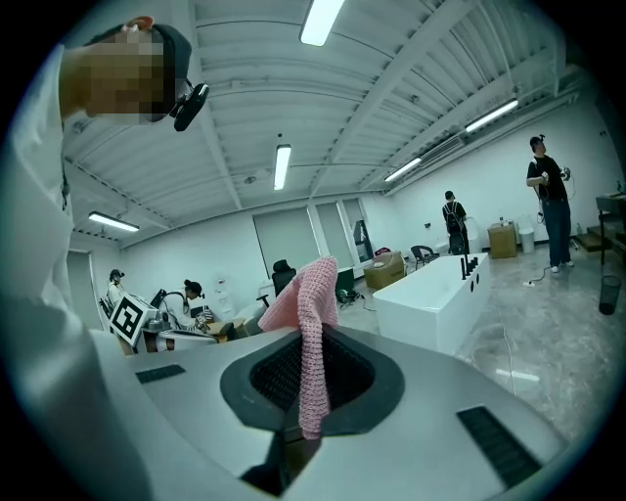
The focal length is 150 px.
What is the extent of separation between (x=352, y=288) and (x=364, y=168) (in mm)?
3147

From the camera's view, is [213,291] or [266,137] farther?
[213,291]

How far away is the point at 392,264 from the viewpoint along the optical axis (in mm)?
3025

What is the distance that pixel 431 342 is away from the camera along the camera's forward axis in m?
0.812

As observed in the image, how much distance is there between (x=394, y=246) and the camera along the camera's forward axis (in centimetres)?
483.3

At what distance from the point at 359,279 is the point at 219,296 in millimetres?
3759

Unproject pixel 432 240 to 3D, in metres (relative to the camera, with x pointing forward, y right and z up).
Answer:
(3.949, 3.672, 0.369)

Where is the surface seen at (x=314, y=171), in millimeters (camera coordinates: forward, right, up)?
(3185, -43, 1865)

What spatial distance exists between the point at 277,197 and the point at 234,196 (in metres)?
1.222

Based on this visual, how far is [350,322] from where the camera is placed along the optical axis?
2.106m

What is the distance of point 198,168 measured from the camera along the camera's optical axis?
1.763 meters

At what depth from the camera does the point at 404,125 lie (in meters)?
2.005

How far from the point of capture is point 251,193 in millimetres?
3231

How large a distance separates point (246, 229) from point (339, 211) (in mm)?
2794

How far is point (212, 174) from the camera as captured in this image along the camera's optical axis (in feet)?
6.746

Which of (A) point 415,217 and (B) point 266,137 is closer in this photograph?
(B) point 266,137

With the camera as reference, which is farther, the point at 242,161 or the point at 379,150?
the point at 379,150

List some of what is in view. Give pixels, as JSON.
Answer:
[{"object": "cloth", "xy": [307, 322]}]
